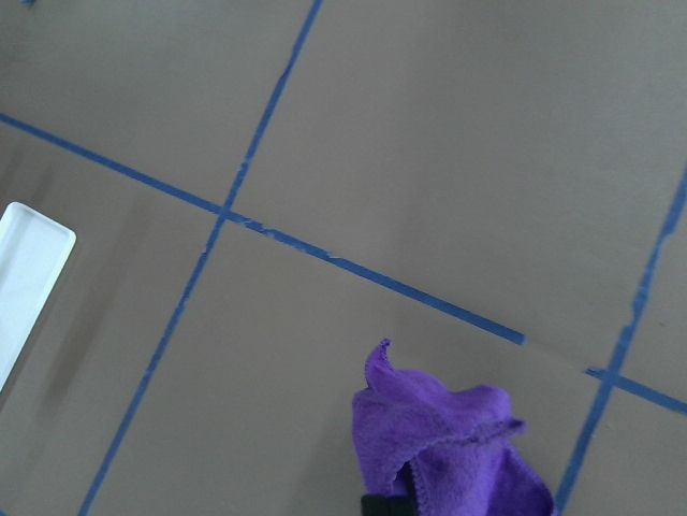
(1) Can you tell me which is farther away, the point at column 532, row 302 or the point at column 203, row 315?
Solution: The point at column 203, row 315
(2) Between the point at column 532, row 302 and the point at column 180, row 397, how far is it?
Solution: 354 mm
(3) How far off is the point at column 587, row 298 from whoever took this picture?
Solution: 427 mm
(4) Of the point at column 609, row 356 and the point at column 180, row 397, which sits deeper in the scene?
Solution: The point at column 180, row 397
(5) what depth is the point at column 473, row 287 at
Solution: 452 mm
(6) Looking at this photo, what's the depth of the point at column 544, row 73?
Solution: 473 mm
